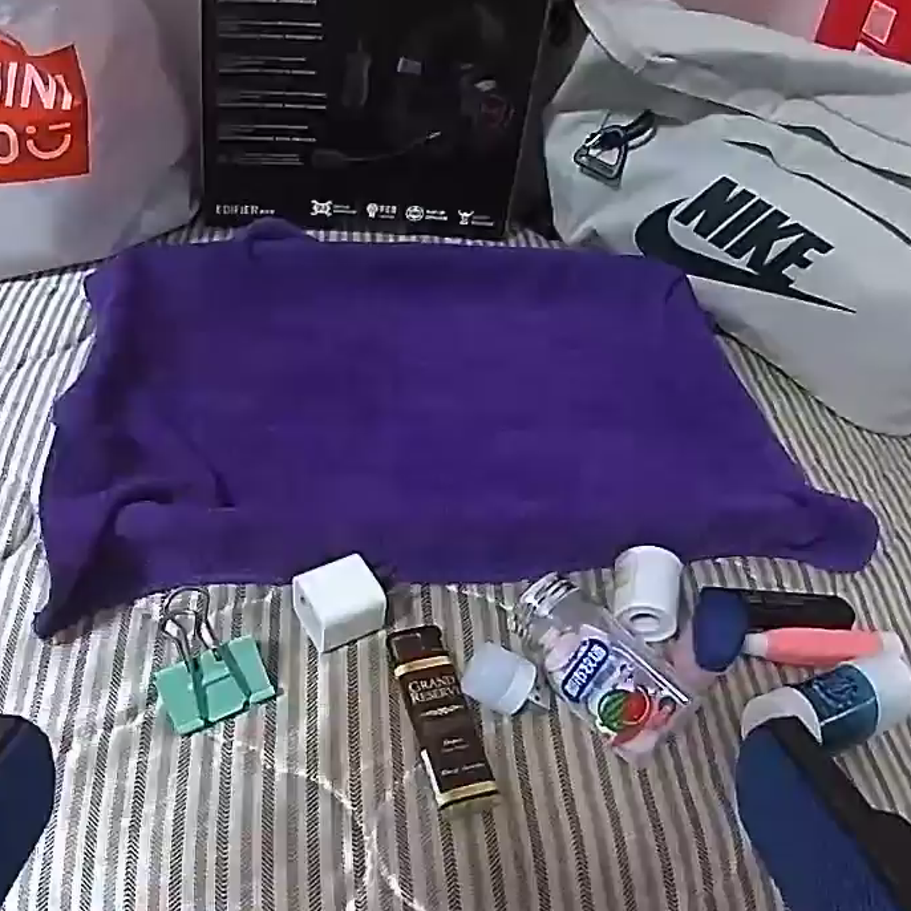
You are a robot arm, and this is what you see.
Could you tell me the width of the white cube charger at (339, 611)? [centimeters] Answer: Best guess: 3.5 centimeters.
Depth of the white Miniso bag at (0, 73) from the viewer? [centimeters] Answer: 35.6 centimeters from the camera.
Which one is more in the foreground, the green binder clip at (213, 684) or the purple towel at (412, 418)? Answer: Going with the green binder clip.
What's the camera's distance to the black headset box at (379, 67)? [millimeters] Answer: Depth: 450 millimeters.
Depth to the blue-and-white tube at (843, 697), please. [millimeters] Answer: The camera is 283 millimeters from the blue-and-white tube at (843, 697).
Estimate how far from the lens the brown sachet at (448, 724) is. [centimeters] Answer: Looks like 29.4 centimeters.
